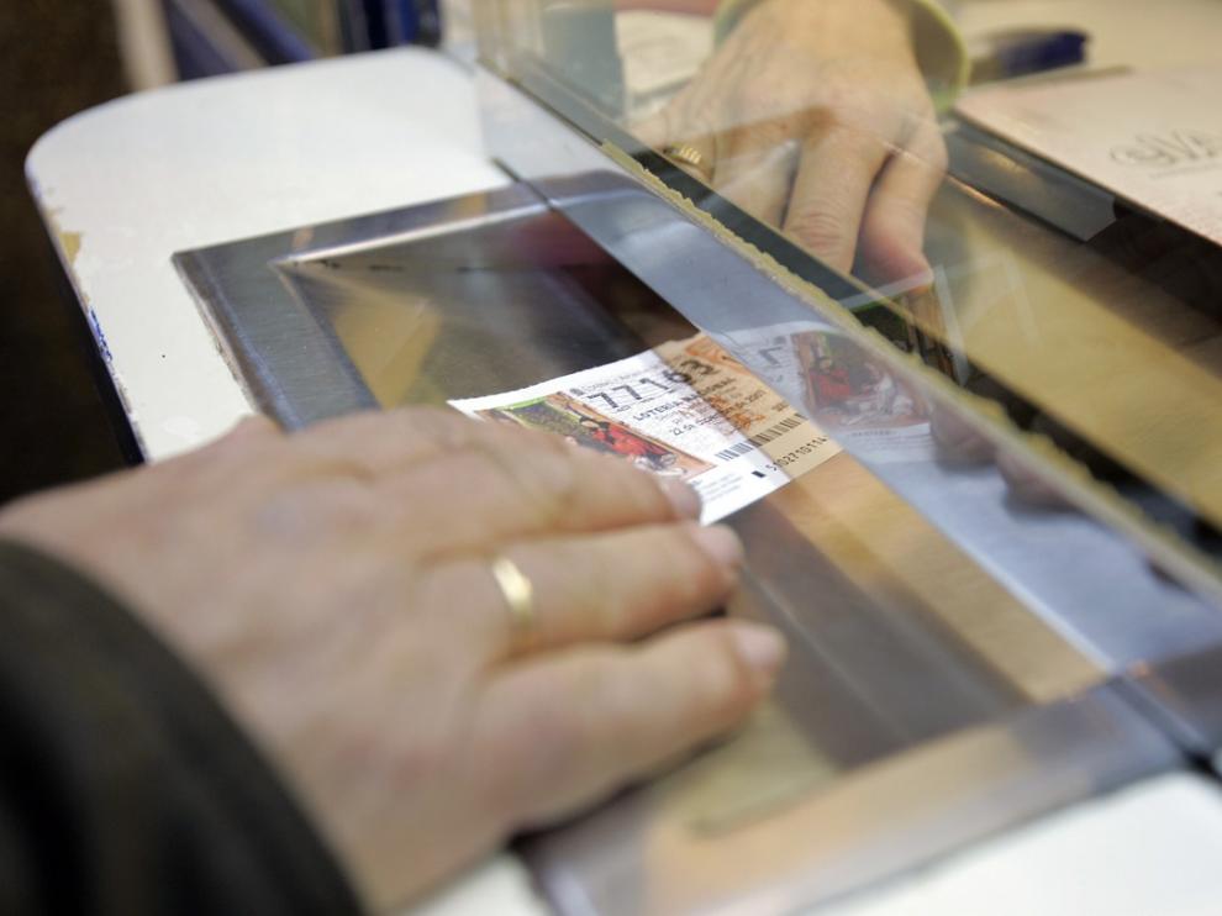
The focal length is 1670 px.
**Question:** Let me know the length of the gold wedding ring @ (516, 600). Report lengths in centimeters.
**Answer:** 1.9cm

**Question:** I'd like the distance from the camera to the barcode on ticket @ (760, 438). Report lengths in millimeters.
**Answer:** 443mm

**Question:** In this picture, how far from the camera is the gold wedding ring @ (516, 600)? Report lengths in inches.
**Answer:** 13.3in

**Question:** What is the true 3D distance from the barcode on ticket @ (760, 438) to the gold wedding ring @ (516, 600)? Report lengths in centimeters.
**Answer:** 12.5cm

